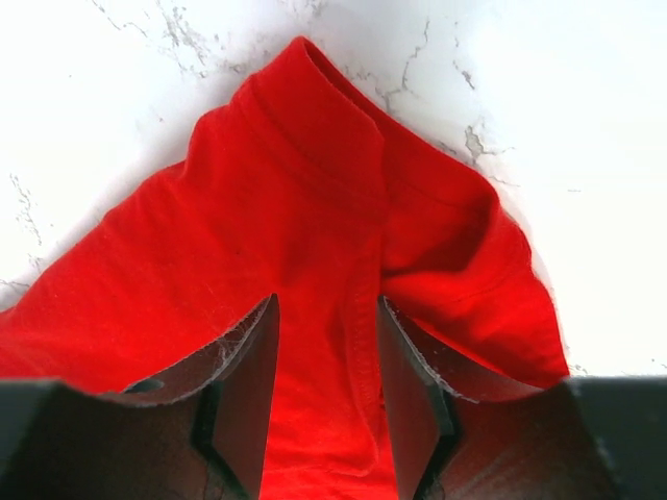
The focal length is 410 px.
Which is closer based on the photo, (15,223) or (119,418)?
(119,418)

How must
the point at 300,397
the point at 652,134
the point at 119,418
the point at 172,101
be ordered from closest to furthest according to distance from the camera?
the point at 119,418 → the point at 652,134 → the point at 172,101 → the point at 300,397

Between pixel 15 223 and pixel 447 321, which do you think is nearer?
pixel 447 321

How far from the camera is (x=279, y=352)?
0.184 metres

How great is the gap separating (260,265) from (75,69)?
103mm

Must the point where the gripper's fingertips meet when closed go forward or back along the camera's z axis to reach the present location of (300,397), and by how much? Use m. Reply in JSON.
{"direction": "forward", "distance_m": 0.042}

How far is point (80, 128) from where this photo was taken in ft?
0.550

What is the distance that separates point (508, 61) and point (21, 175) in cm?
20.9

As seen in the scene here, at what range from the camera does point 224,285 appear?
0.568 ft

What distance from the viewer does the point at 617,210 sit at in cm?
14.2

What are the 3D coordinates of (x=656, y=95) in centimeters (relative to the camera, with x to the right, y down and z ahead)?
(9.9, -4.7, 12.2)

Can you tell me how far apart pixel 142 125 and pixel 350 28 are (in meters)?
0.090

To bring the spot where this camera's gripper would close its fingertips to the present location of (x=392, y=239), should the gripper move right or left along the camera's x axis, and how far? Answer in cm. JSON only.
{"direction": "right", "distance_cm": 2.5}

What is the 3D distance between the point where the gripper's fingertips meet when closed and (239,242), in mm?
44

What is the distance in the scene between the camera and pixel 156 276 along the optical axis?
17.7cm

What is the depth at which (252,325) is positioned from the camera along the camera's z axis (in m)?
0.114

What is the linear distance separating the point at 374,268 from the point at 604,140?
0.290ft

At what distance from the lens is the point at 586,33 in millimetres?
118

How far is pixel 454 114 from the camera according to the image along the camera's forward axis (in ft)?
0.448

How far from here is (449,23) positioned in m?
0.124

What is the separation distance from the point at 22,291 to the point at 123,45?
163 millimetres

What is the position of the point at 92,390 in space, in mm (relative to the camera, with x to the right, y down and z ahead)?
(-134, 78, 226)

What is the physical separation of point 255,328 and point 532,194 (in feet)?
0.351

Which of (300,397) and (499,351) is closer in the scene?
(499,351)

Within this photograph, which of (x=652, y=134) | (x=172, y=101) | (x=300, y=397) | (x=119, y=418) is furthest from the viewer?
(x=300, y=397)

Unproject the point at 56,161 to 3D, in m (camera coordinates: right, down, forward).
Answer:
(-0.122, -0.039, 0.179)

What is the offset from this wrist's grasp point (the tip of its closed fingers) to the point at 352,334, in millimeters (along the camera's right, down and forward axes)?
(11, 14, 20)
